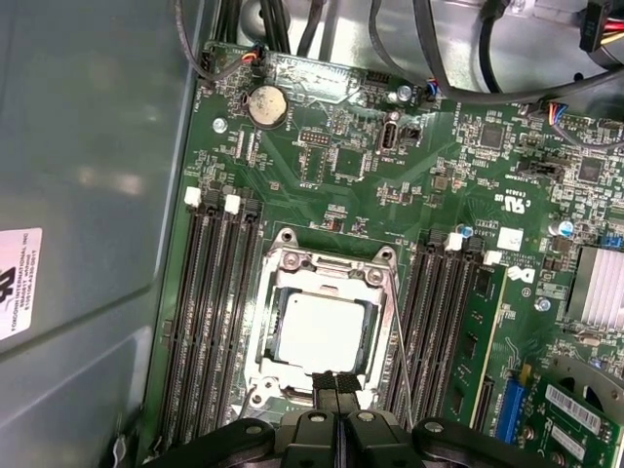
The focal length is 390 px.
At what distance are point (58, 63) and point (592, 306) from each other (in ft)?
0.844

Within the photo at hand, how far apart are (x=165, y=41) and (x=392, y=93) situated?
115 millimetres

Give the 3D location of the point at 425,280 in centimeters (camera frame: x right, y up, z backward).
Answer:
(6.2, -2.3, -21.2)

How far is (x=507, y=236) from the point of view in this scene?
213 mm

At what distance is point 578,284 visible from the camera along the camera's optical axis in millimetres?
210

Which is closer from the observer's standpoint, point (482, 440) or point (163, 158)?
point (482, 440)

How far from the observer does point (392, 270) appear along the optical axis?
21.2 cm

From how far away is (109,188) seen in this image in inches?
5.69

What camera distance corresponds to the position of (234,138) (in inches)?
8.21

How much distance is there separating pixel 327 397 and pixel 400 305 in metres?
0.094

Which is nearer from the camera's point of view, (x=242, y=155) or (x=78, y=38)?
(x=78, y=38)

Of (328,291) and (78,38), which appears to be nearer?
(78,38)

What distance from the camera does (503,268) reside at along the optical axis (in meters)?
0.183

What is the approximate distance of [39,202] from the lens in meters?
0.107

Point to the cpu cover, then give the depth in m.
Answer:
(330, 265), 0.208 m

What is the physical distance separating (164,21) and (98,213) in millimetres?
87

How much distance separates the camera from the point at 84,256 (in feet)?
0.444

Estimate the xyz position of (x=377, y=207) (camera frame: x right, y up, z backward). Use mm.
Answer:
(36, 18, -212)
